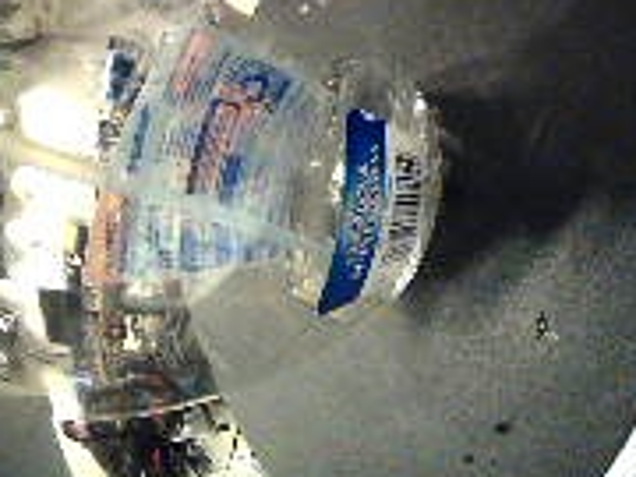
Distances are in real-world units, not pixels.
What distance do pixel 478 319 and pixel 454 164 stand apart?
2.70 inches

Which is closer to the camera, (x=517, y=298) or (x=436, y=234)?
(x=517, y=298)

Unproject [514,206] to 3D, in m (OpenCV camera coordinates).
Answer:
(0.077, -0.006, 0.093)

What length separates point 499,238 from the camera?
0.322ft

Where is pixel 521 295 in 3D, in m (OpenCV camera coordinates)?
(0.078, 0.029, 0.094)

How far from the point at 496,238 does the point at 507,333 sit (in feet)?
0.13

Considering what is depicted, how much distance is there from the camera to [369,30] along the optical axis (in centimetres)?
13.4

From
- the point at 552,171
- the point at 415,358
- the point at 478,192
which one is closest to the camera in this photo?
the point at 552,171

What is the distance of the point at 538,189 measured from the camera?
8.5 cm

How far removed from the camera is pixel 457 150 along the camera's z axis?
10.7 centimetres

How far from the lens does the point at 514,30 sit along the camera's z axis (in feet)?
0.25

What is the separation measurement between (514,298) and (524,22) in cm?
12.0

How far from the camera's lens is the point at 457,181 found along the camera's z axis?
10.9 cm

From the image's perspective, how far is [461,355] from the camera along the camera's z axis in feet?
0.37

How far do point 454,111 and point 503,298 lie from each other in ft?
0.28

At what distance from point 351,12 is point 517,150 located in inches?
5.99

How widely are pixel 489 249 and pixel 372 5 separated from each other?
167 millimetres

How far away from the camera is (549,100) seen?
2.93 inches

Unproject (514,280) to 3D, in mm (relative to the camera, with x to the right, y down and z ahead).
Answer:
(76, 23, 96)

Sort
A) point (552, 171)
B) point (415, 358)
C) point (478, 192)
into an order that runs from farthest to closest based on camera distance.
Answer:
point (415, 358) > point (478, 192) > point (552, 171)

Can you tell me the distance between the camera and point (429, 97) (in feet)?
0.37

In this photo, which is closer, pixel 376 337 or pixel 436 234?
pixel 436 234
